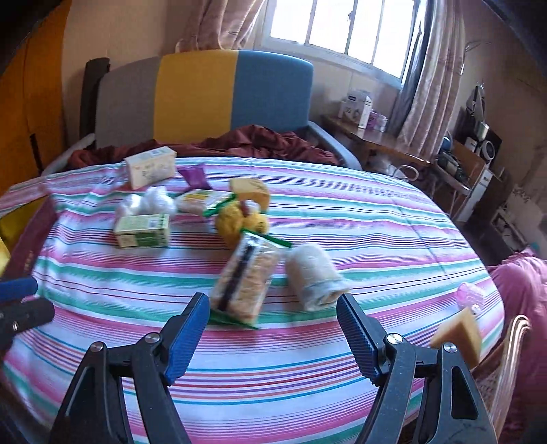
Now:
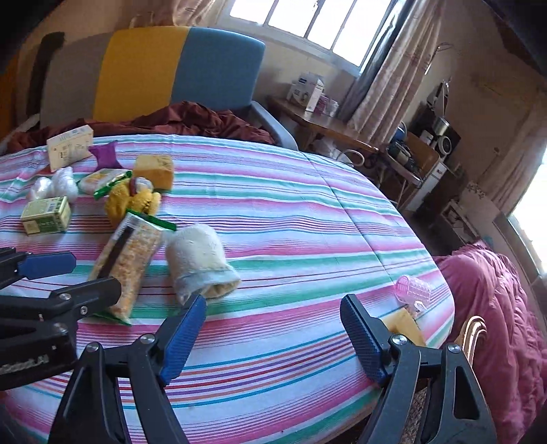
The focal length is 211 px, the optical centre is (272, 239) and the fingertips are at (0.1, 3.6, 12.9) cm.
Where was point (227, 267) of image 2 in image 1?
[341, 278]
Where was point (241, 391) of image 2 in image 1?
[352, 377]
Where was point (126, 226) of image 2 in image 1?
[248, 244]
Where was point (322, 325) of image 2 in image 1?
[405, 324]
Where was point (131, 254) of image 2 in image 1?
[257, 268]
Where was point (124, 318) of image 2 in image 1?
[253, 324]
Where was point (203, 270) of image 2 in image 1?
[326, 280]
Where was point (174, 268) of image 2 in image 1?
[297, 279]
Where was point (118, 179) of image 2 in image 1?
[224, 201]
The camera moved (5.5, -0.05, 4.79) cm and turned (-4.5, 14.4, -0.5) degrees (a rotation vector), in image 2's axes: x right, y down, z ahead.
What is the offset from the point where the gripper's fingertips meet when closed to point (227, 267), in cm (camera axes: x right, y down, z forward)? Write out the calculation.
Same point in image 1: (341, 278)
Lens distortion: too large to triangulate
Depth ≈ 17.5 cm
Right of the camera = (x − centre x) × depth ÷ focal length = (227 − 272) × 17.5 ÷ 211 = -3.7 cm
Down from the camera = (y − centre y) × depth ÷ focal length = (267 − 239) × 17.5 ÷ 211 = 2.3 cm
From the fingertips = (right, down, depth) − fingertips = (-3.7, 2.3, 17.5) − (0.1, 3.6, 12.9) = (-3.8, -1.3, 4.6) cm
Between the fingers? no
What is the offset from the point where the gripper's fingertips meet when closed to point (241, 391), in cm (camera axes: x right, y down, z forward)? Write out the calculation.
Same point in image 1: (352, 377)
Lens distortion: too large to triangulate
Depth ≈ 13.3 cm
Right of the camera ≈ -2.4 cm
Down from the camera ≈ 12.0 cm
From the fingertips = (right, down, depth) − fingertips = (-2.4, 12.0, 13.3) − (0.1, 3.6, 12.9) = (-2.5, 8.4, 0.4) cm
Between the fingers? no
